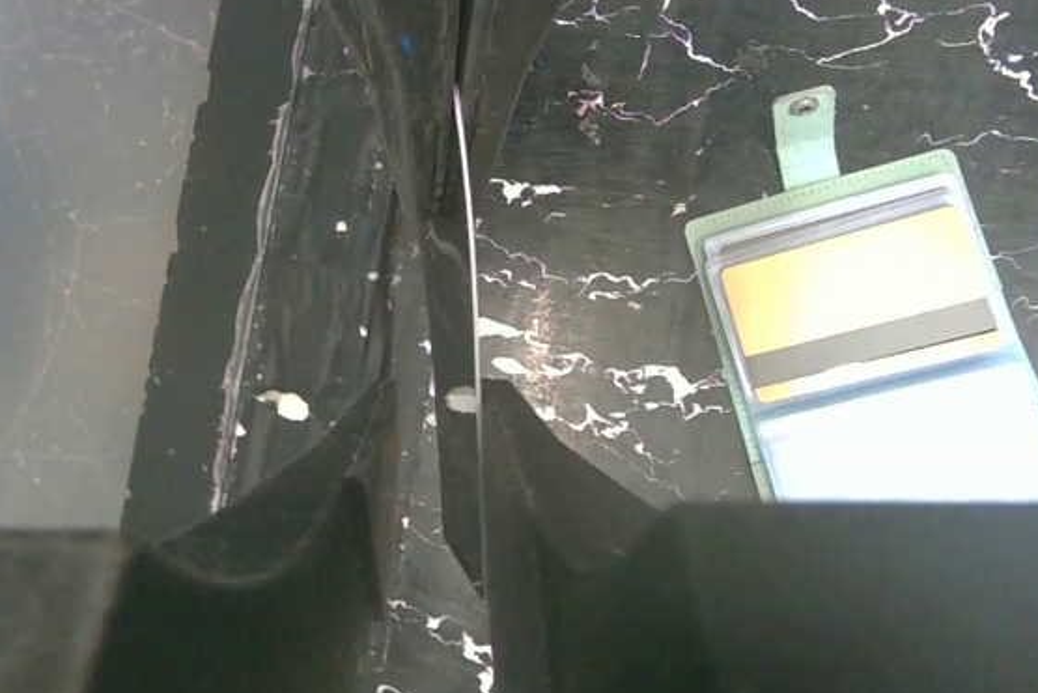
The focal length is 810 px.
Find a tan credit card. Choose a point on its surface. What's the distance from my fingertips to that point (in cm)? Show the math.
Where the fingertips would meet: at (404, 388), depth: about 14.9 cm
Tan credit card: at (861, 307), depth: about 30.1 cm
Forward = object depth - fingertip depth = 30.1 - 14.9 = 15.2 cm
Right of the fingertips: about 16.3 cm
Down from the fingertips: about -1.2 cm
Total distance = sqrt(forward^2 + right^2 + down^2) = sqrt(15.2^2 + 16.3^2 + (-1.2)^2) = 22.3 cm
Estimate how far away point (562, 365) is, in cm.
35.2
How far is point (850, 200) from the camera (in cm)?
31.0
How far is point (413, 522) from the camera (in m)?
0.37
